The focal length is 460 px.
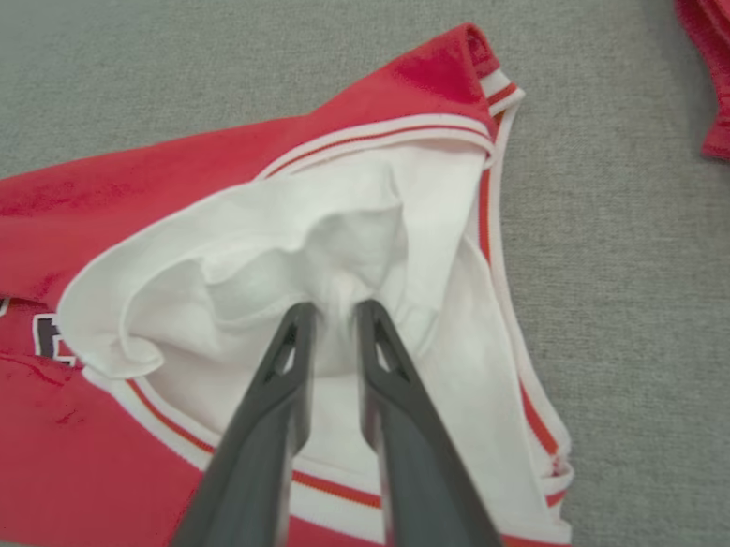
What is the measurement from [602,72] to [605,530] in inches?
6.61

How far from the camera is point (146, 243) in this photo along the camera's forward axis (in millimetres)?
120

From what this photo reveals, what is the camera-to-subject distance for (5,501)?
0.505ft

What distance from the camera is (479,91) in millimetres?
158

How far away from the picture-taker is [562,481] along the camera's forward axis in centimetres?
13.6

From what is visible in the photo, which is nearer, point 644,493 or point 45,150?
point 644,493

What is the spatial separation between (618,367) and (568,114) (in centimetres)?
9.9

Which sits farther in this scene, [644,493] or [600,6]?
[600,6]

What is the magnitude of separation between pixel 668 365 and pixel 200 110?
212mm

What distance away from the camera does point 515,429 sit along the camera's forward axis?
130 millimetres

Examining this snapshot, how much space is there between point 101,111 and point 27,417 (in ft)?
0.50

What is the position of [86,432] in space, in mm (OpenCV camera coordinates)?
(-101, 58, 156)

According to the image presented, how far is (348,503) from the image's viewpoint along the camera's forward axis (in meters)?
0.13

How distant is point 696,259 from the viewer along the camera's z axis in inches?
6.31

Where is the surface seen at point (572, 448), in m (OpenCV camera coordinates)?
(0.061, 0.052, 0.142)

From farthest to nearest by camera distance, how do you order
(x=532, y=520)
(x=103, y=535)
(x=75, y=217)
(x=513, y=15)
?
1. (x=513, y=15)
2. (x=75, y=217)
3. (x=103, y=535)
4. (x=532, y=520)

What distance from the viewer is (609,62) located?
19.7 cm

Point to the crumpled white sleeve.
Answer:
(328, 233)
